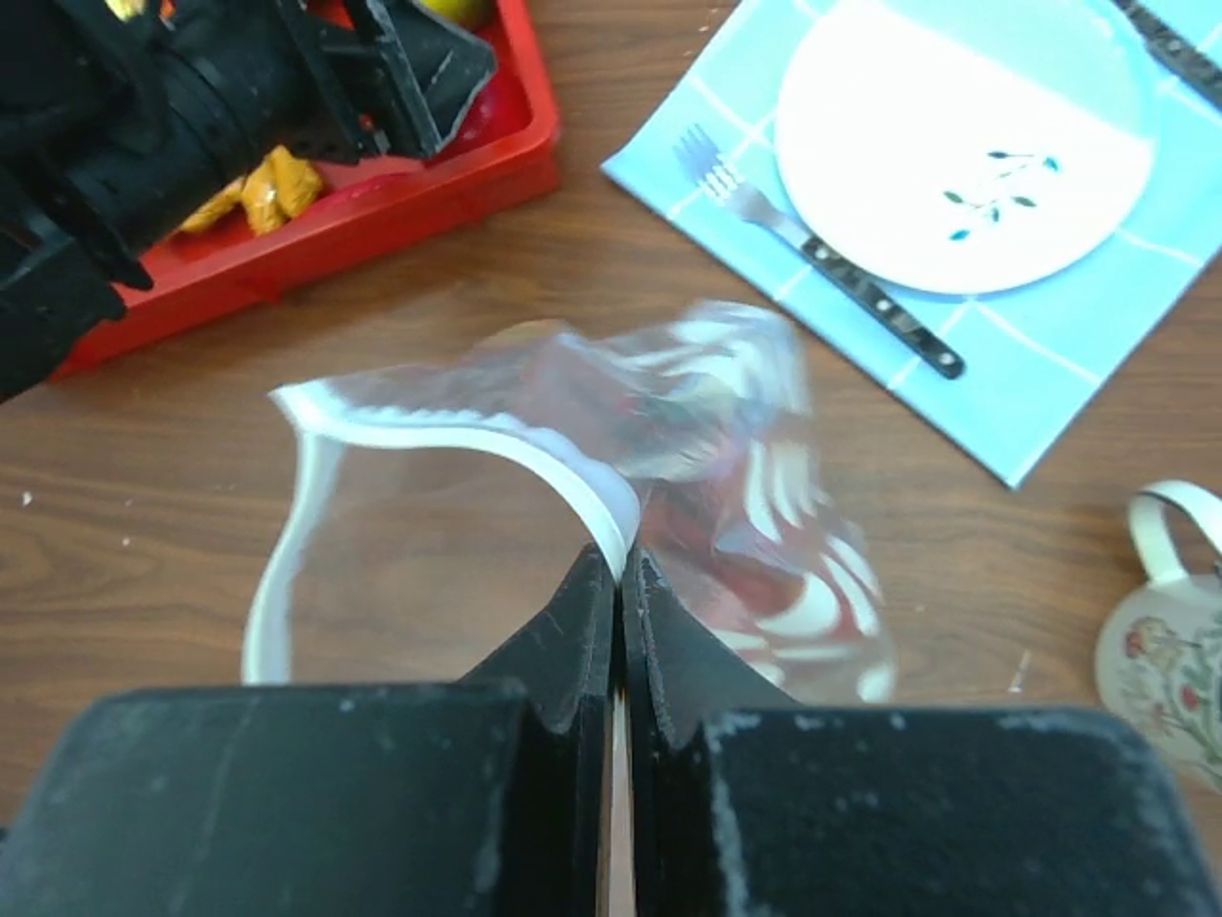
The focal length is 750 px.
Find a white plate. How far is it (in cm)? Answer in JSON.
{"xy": [965, 144], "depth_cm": 43.2}
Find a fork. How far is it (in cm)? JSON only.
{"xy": [841, 277], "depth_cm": 43.2}
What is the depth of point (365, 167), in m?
0.498
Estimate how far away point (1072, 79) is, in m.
0.426
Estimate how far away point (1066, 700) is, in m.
0.398
